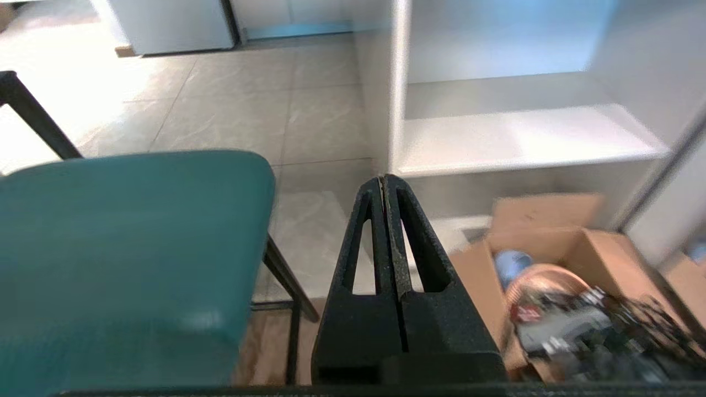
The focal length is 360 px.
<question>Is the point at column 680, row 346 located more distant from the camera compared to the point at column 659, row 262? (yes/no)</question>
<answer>No.</answer>
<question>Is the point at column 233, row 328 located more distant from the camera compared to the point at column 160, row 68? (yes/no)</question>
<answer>No.</answer>
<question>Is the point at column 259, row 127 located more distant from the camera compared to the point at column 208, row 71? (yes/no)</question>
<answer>No.</answer>
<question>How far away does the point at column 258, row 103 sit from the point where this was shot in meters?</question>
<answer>1.77</answer>
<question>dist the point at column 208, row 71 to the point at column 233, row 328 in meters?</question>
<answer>2.01</answer>
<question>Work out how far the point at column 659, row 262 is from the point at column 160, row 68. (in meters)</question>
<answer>2.44</answer>
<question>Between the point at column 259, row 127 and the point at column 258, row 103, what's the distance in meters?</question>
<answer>0.20</answer>
